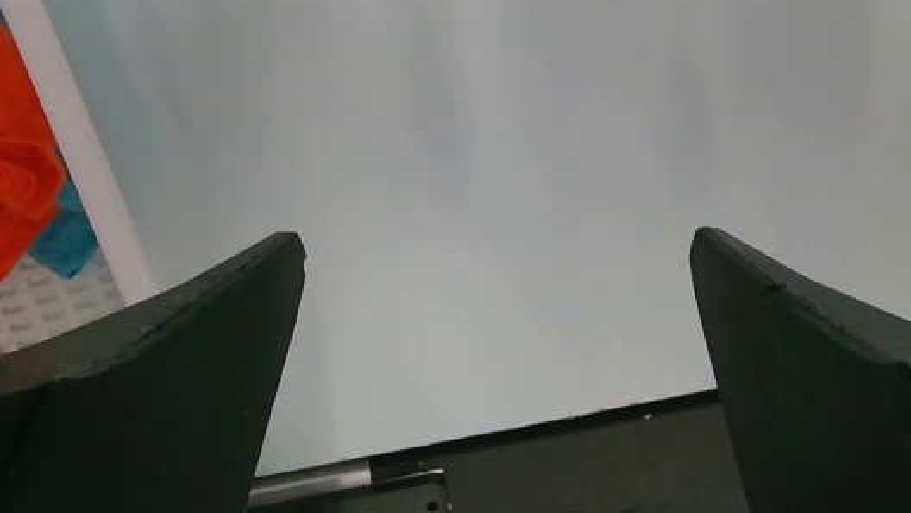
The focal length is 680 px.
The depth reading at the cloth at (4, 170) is 285 millimeters.
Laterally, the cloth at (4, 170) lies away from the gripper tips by 210 millimeters to the left.
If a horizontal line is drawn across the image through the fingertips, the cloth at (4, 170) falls above it.
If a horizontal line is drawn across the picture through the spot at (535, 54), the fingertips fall below it.
